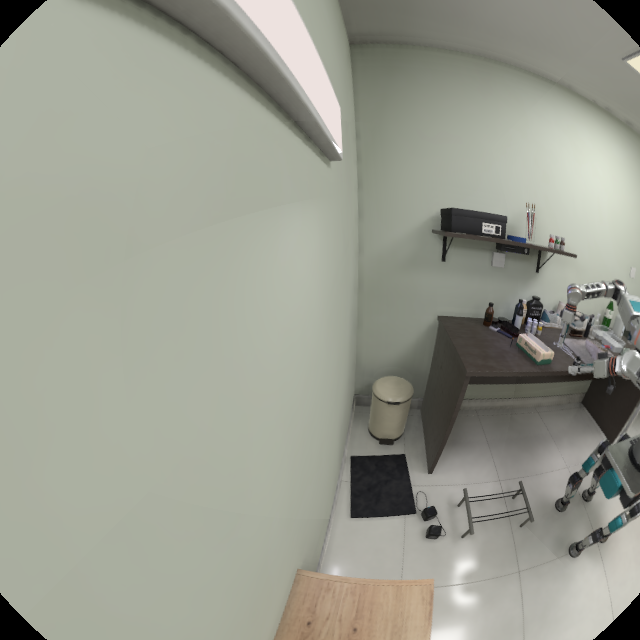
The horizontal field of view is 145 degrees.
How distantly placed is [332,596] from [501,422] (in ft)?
5.72

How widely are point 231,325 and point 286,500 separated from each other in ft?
0.98

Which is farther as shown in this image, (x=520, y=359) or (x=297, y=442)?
(x=520, y=359)

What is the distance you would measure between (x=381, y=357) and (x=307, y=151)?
1.47 metres

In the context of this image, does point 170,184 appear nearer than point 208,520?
Yes

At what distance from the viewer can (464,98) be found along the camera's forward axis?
0.89 meters

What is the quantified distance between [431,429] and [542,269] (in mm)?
1241

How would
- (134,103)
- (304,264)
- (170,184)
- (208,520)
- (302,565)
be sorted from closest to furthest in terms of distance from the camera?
(134,103) → (170,184) → (208,520) → (304,264) → (302,565)

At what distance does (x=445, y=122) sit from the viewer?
99.1cm

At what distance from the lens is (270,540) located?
0.24m

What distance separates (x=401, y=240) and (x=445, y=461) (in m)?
1.34

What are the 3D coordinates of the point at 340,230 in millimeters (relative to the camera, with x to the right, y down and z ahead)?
(58, -251, 681)

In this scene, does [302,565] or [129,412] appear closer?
[129,412]

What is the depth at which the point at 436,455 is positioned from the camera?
111.5 centimetres

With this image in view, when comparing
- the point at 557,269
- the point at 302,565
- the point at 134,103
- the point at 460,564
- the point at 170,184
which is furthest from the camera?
the point at 557,269

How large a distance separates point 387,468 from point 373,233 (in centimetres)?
134.8

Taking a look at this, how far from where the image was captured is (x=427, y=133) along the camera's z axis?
104.8 centimetres

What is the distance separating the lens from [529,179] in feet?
3.20

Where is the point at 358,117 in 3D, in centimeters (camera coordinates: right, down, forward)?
(21.6, -113.4, 109.3)

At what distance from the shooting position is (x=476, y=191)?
3.641 ft

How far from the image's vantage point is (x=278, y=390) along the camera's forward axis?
276 millimetres

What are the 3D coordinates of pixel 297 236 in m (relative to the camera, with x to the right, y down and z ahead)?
(-0.029, -0.107, 0.312)

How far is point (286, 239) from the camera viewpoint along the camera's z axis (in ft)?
0.90
